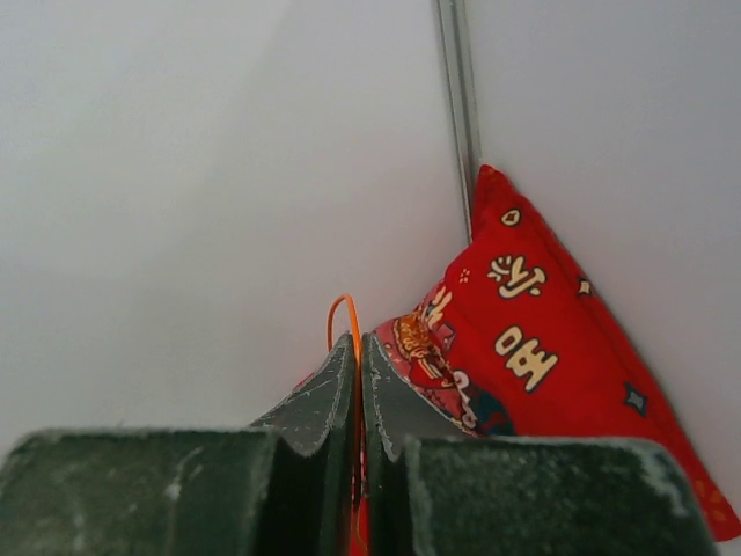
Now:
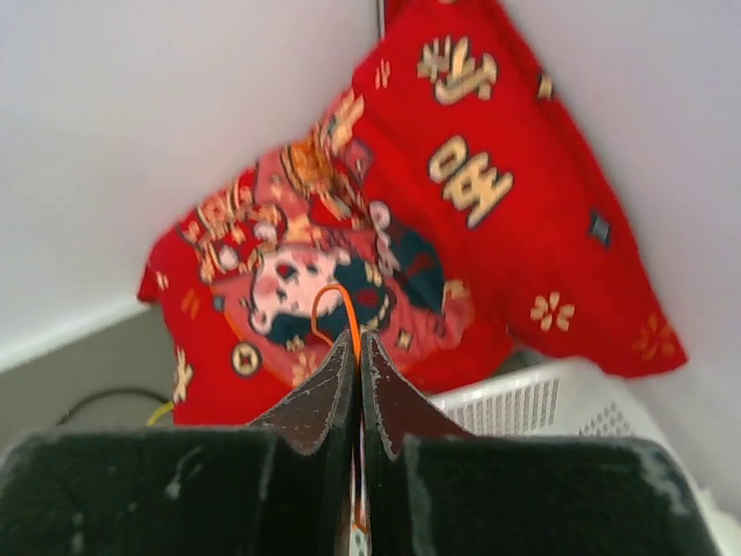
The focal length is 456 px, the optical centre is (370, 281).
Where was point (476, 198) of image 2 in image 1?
[530, 369]
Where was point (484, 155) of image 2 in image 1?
[535, 340]
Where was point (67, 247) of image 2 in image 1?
[235, 388]
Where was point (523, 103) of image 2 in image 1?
[566, 298]
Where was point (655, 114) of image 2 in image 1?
[661, 312]
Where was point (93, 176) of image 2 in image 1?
[260, 339]
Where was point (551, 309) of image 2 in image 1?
hidden
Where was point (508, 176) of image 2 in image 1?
[554, 354]
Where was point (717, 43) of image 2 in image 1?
[683, 272]
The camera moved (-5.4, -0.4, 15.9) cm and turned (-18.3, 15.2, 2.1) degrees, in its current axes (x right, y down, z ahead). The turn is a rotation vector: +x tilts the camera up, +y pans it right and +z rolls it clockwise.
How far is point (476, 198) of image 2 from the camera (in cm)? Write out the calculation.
Same point in image 1: (530, 369)
Lens distortion: small
With the camera's turn undone = (530, 369) rotated by (18.3, -15.2, -2.1) degrees = (402, 217)
Parallax in x = 402 - 476 = -74 px
Pixels from centre = 402 - 370 = 32 px
Depth = (focal length * move right - pixels from centre * move ahead) / parallax = (456 * (-5.4) - 32 * 15.9) / (-74) = (-2462.4 - 508.8) / (-74) = -2971.2 / (-74) = 40.2 cm
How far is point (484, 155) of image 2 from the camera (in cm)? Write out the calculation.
Same point in image 1: (535, 340)
Lens distortion: small
With the camera's turn undone = (535, 340) rotated by (18.3, -15.2, -2.1) degrees = (407, 189)
Parallax in x = 407 - 484 = -77 px
Pixels from centre = 407 - 370 = 37 px
Depth = (focal length * move right - pixels from centre * move ahead) / parallax = (456 * (-5.4) - 37 * 15.9) / (-77) = (-2462.4 - 588.3) / (-77) = -3050.7 / (-77) = 39.6 cm
